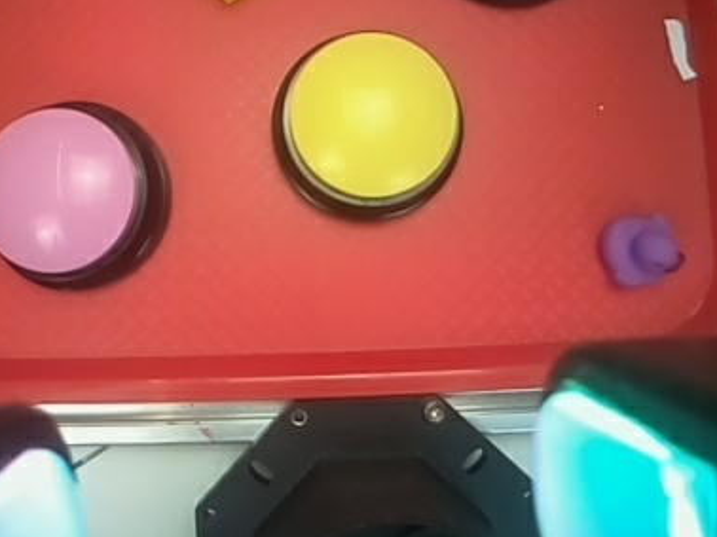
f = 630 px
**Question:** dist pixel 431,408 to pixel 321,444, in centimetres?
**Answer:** Approximately 5.1 centimetres.

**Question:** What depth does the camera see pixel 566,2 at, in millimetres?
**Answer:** It's roughly 308 millimetres from the lens.

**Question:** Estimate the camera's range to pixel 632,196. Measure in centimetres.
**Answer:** Close to 31.0 centimetres.

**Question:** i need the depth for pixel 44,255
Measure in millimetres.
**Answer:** I'd say 252 millimetres.

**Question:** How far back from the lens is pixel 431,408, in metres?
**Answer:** Around 0.286 metres.

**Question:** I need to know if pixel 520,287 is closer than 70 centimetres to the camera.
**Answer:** Yes

